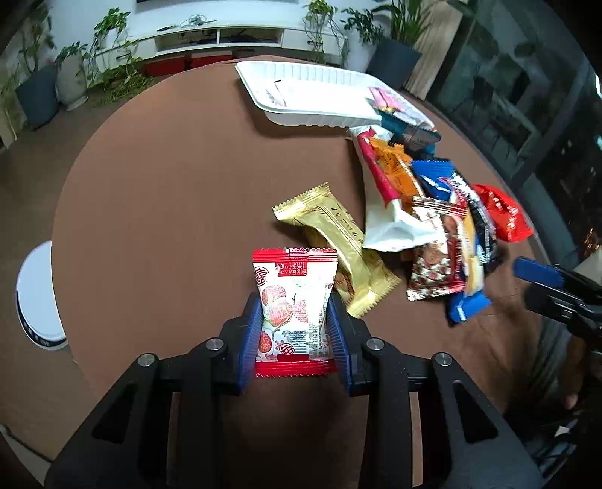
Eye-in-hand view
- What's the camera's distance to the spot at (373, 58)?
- approx. 175.9 centimetres
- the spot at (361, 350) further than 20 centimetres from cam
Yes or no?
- no
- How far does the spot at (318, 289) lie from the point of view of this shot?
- approx. 10.8 centimetres
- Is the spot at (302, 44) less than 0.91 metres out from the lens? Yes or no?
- no
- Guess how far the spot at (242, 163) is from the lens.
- approx. 23.9 centimetres
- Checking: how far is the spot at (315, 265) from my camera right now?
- approx. 10.9 centimetres
